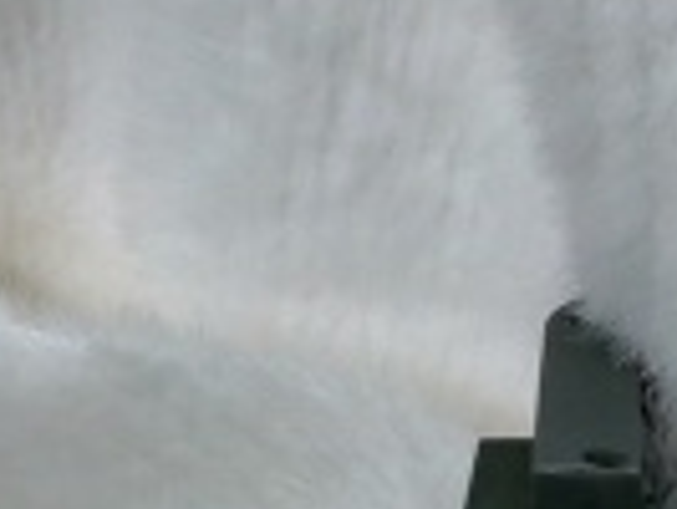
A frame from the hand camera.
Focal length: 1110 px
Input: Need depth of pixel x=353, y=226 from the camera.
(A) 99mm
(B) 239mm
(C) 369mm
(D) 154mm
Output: (D) 154mm
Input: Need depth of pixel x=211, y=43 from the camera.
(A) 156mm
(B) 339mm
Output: (A) 156mm
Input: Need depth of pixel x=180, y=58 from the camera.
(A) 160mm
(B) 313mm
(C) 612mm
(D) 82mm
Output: (A) 160mm
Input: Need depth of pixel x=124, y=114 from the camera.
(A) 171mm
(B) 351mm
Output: (A) 171mm
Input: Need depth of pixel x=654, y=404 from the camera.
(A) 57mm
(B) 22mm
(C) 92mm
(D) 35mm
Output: (C) 92mm
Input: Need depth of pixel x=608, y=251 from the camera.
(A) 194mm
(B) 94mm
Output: (B) 94mm
